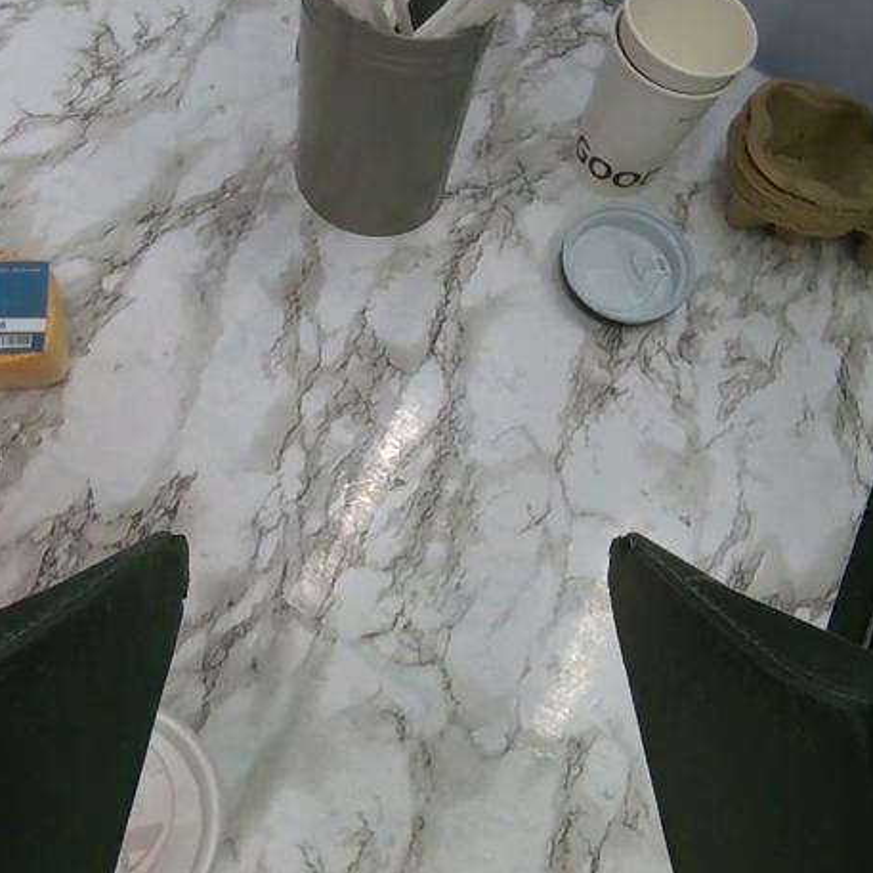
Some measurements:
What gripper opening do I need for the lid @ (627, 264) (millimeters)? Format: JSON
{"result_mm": 95}
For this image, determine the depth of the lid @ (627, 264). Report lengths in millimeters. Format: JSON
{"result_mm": 527}
